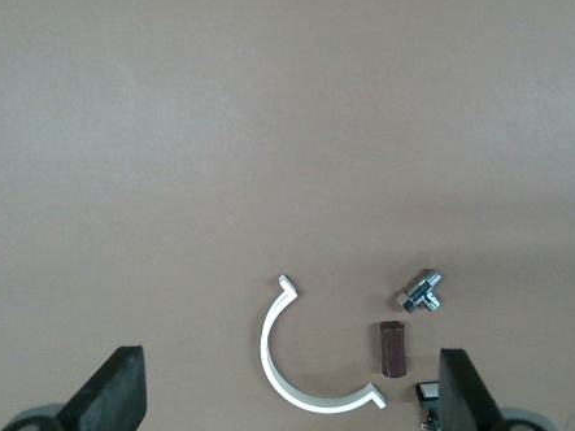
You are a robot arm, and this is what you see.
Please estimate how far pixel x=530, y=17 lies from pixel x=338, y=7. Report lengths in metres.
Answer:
0.234
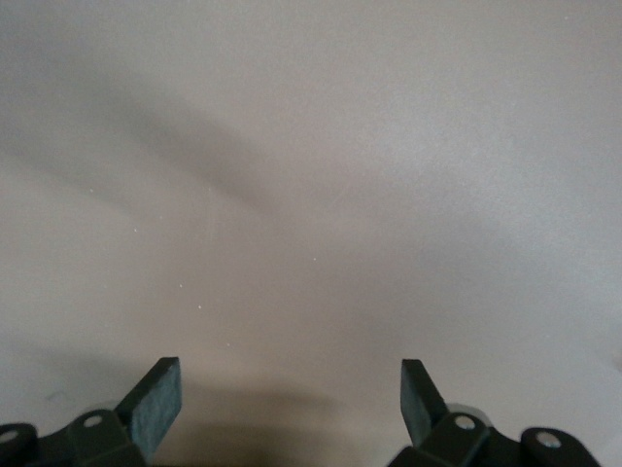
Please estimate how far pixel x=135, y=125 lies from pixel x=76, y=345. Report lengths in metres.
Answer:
0.209
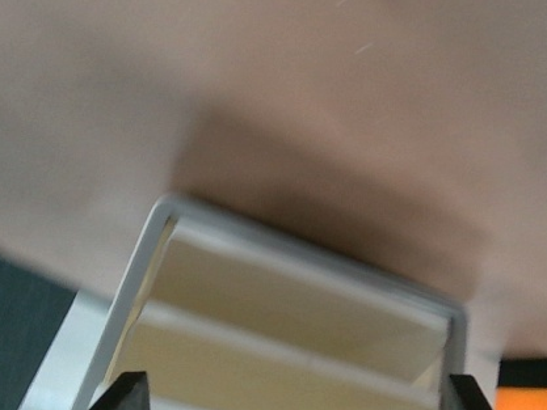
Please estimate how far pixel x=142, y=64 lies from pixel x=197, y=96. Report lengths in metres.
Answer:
0.033
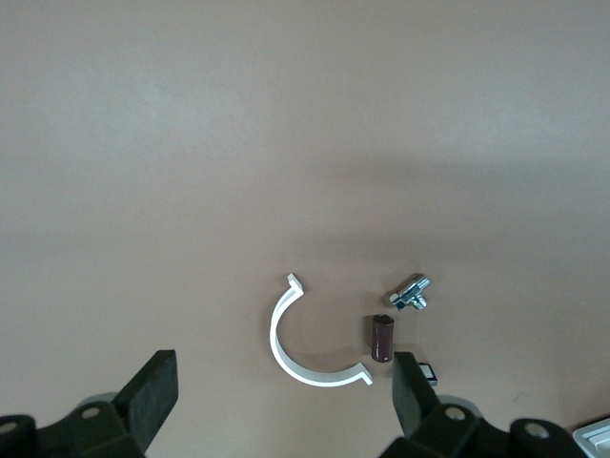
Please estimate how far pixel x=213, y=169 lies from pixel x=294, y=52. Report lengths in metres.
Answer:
0.174
